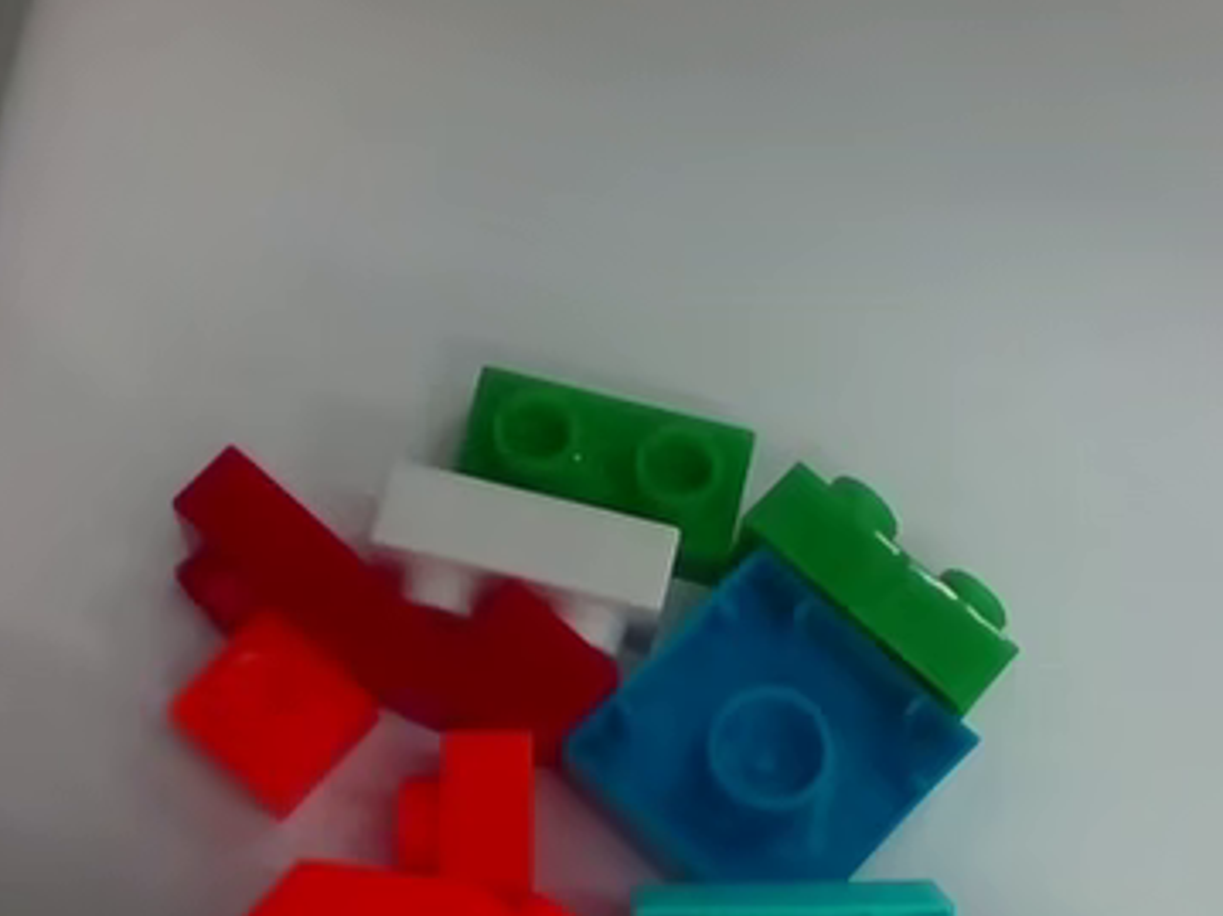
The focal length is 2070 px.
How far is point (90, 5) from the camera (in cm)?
24.3
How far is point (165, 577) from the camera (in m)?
0.227
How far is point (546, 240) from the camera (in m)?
0.242
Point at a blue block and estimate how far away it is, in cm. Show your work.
Pixel: (764, 750)
Edge pixels: (655, 859), (870, 645)
Size in pixels = √((870 − 655)² + (859 − 645)²) = 303 px
Physical size ≈ 3.3 cm
Distance = focal length × physical size ÷ size in pixels = 2070 × 3.3 ÷ 303 = 22.5 cm
